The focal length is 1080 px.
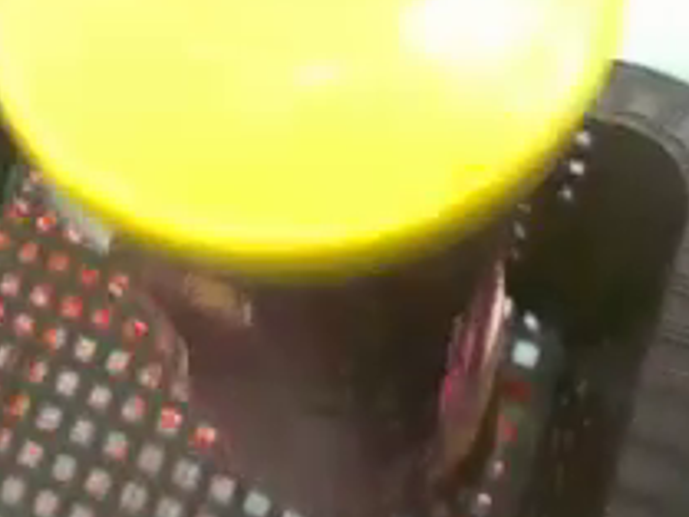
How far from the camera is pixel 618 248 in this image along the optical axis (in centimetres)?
28.4

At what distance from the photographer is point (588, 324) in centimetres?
30.5

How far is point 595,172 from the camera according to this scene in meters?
0.272

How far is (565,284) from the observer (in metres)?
0.307
